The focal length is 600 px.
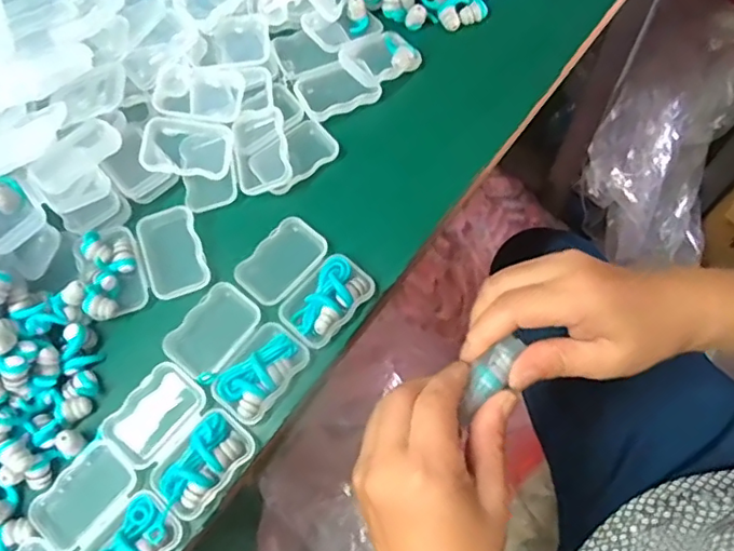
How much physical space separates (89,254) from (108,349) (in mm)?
60

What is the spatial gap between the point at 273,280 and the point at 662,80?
0.730m

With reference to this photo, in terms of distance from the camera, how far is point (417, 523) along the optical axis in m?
0.265

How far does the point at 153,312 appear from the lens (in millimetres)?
380

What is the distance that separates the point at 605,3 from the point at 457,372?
323mm

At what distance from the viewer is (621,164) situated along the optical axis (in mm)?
753

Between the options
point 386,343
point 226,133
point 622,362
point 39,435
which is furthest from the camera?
point 386,343

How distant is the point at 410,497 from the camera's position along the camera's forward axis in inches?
10.45

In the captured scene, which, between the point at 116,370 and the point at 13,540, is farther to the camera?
the point at 116,370

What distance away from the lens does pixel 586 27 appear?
0.445 meters

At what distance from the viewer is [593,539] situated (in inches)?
16.03

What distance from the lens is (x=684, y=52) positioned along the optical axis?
0.801 metres

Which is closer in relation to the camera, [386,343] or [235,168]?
[235,168]

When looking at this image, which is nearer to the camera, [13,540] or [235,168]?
[13,540]

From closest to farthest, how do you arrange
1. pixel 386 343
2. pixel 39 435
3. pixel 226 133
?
pixel 39 435
pixel 226 133
pixel 386 343

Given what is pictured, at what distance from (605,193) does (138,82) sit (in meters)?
0.590

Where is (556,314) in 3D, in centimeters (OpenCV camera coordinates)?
(9.7, 2.0, 30.6)

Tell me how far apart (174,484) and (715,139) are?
0.842 meters

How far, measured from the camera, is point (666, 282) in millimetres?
323

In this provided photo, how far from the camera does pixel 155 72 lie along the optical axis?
0.401 metres

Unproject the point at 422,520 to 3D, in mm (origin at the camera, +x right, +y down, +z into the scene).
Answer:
(25, 107, 264)

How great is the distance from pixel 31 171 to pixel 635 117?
0.691 metres

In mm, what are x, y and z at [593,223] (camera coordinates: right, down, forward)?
(406, -94, 1071)
